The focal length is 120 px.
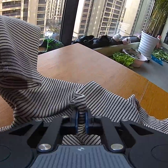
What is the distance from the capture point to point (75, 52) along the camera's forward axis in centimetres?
40.1

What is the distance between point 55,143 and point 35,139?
17mm

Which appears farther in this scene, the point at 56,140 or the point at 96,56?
the point at 96,56

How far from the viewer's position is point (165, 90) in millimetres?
1286

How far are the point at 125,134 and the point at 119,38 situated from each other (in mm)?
1629

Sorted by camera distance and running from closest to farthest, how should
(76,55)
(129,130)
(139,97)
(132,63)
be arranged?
(129,130) < (139,97) < (76,55) < (132,63)

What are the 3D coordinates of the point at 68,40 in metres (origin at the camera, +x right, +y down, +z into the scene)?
(-0.134, -0.373, 0.987)

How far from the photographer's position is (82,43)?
1.12m

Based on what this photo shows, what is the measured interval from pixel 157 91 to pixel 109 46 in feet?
3.87

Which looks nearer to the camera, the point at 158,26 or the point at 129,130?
the point at 129,130

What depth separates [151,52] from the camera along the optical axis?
1725 mm

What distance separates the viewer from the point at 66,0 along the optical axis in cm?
78.6

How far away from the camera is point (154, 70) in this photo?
166.0 centimetres

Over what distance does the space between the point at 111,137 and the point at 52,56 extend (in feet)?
1.09

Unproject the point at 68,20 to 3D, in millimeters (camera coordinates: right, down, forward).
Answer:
(-124, -510, 884)

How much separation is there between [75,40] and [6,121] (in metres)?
1.07

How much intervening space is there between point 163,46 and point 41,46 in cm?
352.1

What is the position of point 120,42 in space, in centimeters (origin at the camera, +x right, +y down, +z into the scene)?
(50.9, -56.5, 156.8)

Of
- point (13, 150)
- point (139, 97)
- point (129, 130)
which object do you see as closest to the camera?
point (13, 150)

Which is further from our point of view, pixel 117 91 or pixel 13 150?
pixel 117 91

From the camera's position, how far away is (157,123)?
0.20 m

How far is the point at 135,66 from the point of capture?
1526 millimetres

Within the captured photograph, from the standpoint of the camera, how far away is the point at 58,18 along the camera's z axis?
0.89 metres
